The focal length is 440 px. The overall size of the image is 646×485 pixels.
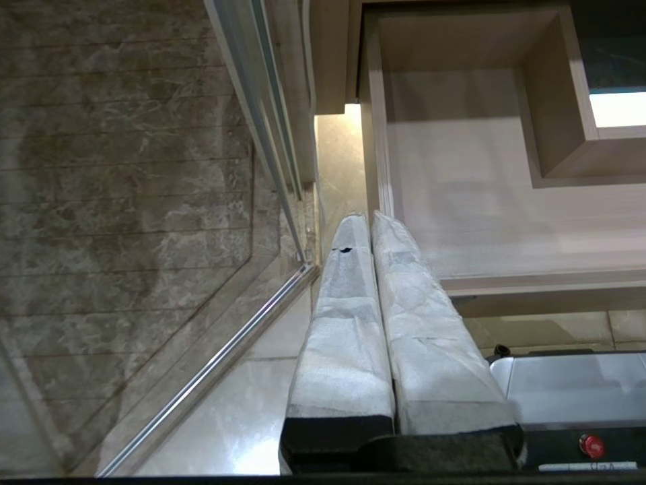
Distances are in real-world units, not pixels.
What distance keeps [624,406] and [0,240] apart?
67.0 cm

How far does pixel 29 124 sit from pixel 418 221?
524mm

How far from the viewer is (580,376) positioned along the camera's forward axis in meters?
0.354

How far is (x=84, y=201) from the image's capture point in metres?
0.546

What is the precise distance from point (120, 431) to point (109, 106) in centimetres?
40.7

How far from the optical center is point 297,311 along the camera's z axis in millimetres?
517

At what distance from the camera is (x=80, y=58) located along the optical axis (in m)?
0.606

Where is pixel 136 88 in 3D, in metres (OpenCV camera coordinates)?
(-0.250, -0.207, 0.594)

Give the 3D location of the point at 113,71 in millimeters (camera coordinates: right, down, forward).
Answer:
(-285, -233, 601)

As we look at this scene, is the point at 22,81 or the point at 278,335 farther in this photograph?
the point at 22,81

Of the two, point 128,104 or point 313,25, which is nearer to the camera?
point 313,25

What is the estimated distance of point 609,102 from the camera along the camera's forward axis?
1.393 ft

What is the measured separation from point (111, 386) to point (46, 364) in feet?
0.262

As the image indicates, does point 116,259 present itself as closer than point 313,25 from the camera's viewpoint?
No

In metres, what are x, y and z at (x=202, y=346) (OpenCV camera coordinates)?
(-0.135, 0.115, 0.489)

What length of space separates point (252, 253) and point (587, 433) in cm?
37.6

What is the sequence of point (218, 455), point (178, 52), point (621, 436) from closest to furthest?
point (621, 436)
point (218, 455)
point (178, 52)

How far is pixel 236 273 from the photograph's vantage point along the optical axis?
52.0cm

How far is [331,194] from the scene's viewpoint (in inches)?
22.00

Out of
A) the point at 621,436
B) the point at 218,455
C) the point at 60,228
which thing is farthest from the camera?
the point at 60,228

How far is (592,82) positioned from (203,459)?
0.556 meters

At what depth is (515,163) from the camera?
40.1 centimetres

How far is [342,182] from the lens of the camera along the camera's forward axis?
563 mm
